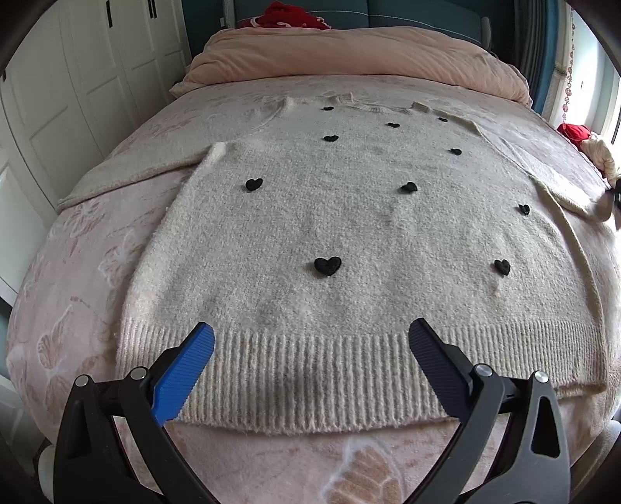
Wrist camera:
Distance of the spot at <414, 119> from the lens in cm? -> 37.8
Determine whether the spot at <126, 283> is positioned farther from the camera than the spot at <438, 435>. Write 1 for yes and 0 for no. -> 1
Distance from the spot at <167, 104> to the spot at <140, 371> in cm? -> 190.4
The spot at <140, 371> closer than the spot at <167, 104>? Write 1 for yes and 0 for no. -> 1
Tell me how far it is between the spot at <219, 288> and the spot at <414, 119>. Measure in cm. -> 44.1
